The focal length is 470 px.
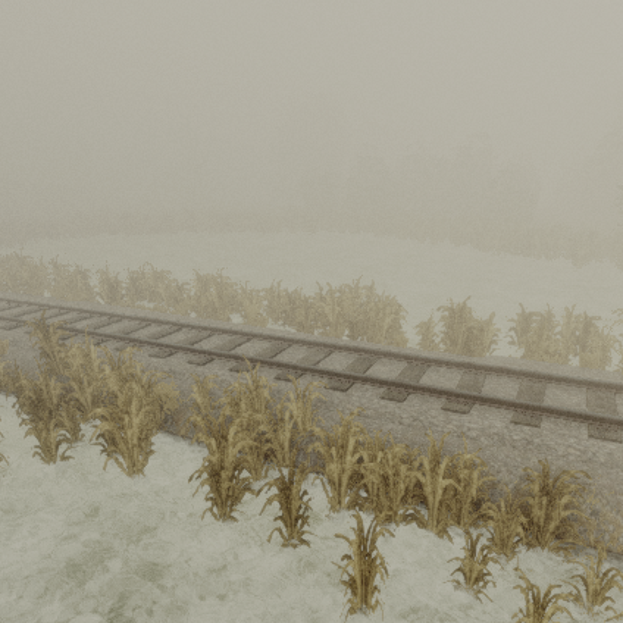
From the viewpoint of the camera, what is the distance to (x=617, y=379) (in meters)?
9.77

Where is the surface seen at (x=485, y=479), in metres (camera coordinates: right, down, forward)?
(2.42, 2.34, 6.16)

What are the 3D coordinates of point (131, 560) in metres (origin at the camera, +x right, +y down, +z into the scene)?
(-2.64, 3.68, 6.64)

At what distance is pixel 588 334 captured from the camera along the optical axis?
12336 mm

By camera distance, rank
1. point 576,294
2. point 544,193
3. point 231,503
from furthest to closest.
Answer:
1. point 544,193
2. point 576,294
3. point 231,503

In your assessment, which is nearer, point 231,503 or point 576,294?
point 231,503

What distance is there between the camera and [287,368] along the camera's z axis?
10.5 meters

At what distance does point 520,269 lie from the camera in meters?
25.9

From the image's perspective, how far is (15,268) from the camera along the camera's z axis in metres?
23.5

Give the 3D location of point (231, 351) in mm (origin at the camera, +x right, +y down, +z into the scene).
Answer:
(-2000, 1072, 11989)

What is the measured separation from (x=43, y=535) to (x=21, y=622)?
1.68 m

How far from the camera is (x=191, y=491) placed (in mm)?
8205

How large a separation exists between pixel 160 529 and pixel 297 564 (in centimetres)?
238

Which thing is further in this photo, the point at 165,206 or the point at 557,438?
the point at 165,206

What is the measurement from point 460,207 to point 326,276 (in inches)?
946

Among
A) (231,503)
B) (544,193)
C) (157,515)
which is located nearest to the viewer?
(231,503)

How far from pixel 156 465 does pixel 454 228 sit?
89.8 feet

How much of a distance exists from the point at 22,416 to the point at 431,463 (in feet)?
32.0

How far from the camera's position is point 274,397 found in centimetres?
963

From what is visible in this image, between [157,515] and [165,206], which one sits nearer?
[157,515]
